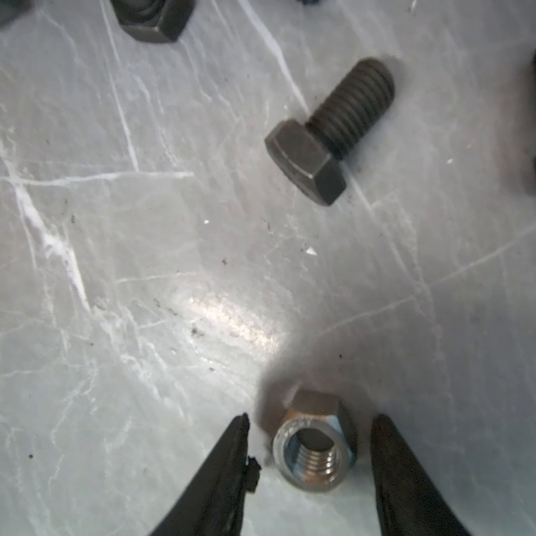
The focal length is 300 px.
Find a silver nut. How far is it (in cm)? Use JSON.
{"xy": [315, 443], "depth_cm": 9.7}
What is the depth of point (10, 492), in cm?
12.9
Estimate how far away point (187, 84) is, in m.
0.096
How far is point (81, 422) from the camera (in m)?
0.118
